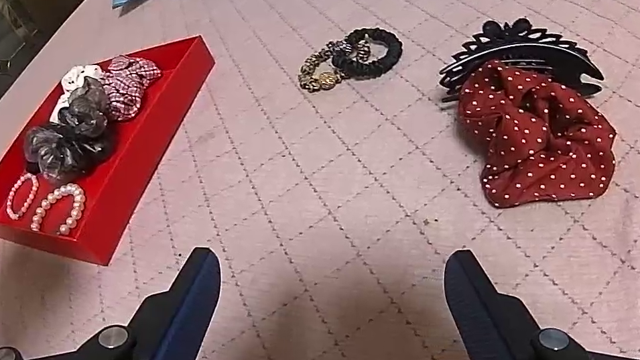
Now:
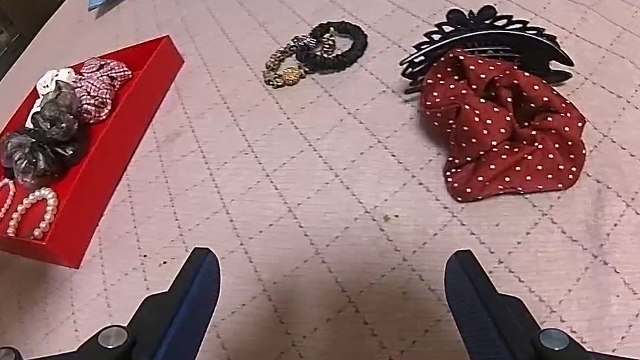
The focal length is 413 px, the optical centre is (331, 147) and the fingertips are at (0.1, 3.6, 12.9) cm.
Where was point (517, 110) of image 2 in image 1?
[553, 121]
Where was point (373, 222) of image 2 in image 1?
[414, 226]
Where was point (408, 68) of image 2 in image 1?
[446, 77]
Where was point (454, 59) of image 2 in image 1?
[491, 70]
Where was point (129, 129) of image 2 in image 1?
[160, 128]
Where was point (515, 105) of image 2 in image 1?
[551, 116]
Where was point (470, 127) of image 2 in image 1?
[509, 136]
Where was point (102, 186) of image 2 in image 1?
[132, 184]
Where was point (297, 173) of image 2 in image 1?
[336, 177]
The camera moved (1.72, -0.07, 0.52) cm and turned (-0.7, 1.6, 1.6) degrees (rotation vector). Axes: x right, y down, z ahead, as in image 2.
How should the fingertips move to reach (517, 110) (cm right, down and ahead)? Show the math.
Same point in image 1: (553, 121)
Lens distortion: too large to triangulate
Estimated depth: about 19.4 cm
Right of the camera: about 9.5 cm
Down from the camera: about -1.9 cm
From the fingertips = (right, down, depth) - fingertips = (9.5, -1.9, 19.4) - (0.1, 3.6, 12.9) = (9.4, -5.5, 6.5) cm
Between the fingers? no
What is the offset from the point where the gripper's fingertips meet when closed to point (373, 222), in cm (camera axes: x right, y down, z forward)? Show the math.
Same point in image 1: (414, 226)
Lens distortion: small
Corrected for the turn = (414, 226) rotated by (0.7, -1.6, -1.6) degrees = (404, 218)
Shift in x = 404 - 373 = 31 px
Pixels from centre = 404 - 331 = 73 px
Depth = (focal length * move right - pixels from centre * move ahead) / shift = (413 * 1.72 - 73 * 0.52) / 31 = (710.36 - 37.96) / 31 = 672.4 / 31 = 21.7 cm
Right of the camera = (x - centre x) * depth / focal length = (373 - 331) * 21.7 / 413 = 2.2 cm
Down from the camera = (y - centre y) * depth / focal length = (222 - 147) * 21.7 / 413 = 3.9 cm
From the fingertips = (right, down, depth) - fingertips = (2.2, 3.9, 21.7) - (0.1, 3.6, 12.9) = (2.1, 0.3, 8.8) cm
Between the fingers? no
